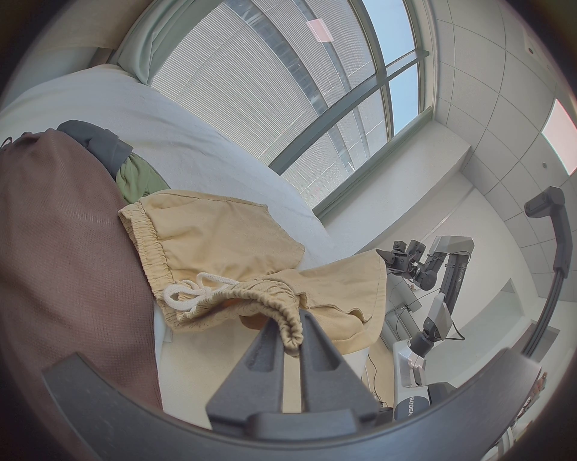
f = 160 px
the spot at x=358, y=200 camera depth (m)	2.10
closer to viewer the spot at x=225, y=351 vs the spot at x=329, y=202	spot at x=225, y=351
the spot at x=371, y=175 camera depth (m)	2.02
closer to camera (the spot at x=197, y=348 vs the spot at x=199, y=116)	spot at x=197, y=348
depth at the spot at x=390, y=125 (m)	1.70
